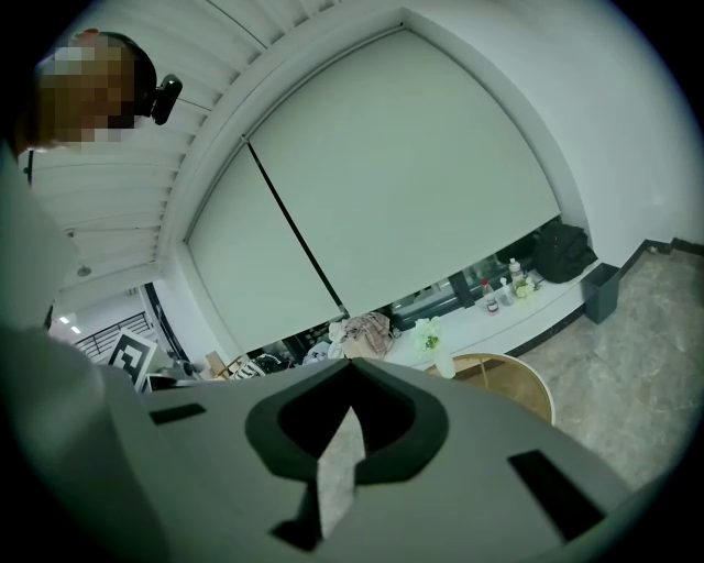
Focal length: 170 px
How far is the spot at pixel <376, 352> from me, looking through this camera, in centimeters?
103.4 cm from the camera.
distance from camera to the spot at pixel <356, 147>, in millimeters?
Roughly 934 mm.
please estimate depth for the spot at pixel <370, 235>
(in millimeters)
Close to 1069 mm.
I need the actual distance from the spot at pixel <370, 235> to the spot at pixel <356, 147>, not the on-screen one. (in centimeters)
~60.6 cm
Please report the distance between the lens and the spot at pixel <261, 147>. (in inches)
44.4 in or so.
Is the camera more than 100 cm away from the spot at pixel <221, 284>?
Yes.
